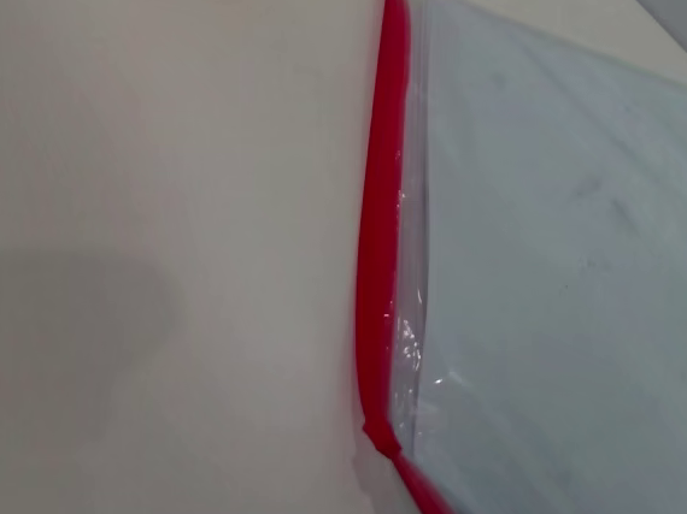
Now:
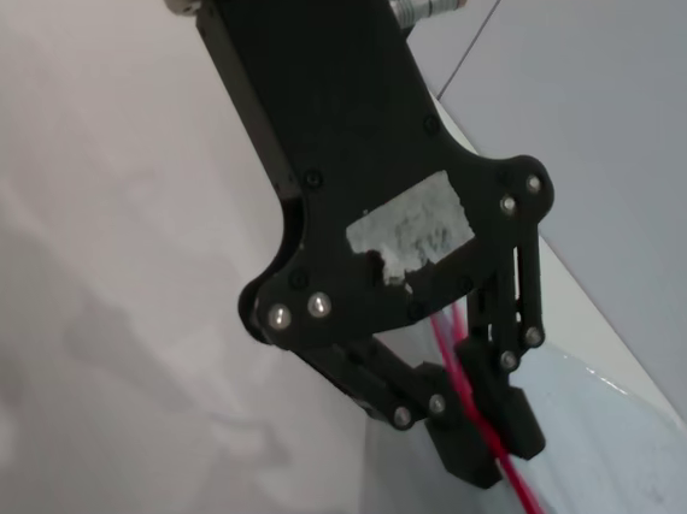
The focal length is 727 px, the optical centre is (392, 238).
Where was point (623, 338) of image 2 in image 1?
out of view
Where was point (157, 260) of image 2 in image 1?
out of view
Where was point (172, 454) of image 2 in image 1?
[195, 167]
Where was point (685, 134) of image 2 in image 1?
out of view
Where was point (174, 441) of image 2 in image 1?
[194, 154]
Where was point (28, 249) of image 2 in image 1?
out of view
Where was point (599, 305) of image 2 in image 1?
[679, 39]
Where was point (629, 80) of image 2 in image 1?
out of view
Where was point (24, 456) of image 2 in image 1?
[13, 162]
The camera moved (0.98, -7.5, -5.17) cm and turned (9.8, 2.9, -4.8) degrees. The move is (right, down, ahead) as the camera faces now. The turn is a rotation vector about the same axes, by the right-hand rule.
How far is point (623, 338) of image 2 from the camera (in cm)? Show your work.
In image 1: out of view, so can't triangulate
Depth by eye: about 50.4 cm
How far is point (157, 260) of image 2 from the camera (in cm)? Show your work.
In image 1: out of view, so can't triangulate
Depth by eye: about 35.4 cm
